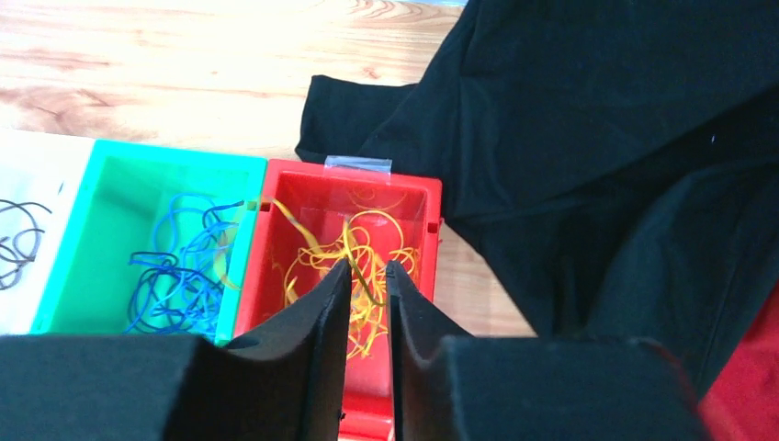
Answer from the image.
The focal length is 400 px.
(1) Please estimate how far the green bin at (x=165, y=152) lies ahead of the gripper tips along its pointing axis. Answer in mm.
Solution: 126 millimeters
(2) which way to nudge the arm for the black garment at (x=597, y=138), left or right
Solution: right
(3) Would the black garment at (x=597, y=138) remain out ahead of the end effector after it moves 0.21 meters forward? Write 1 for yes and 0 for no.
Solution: 0
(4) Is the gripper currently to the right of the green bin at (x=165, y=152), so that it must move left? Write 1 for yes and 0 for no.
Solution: 1
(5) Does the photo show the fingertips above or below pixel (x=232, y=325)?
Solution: above
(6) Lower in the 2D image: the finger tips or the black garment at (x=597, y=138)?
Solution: the finger tips
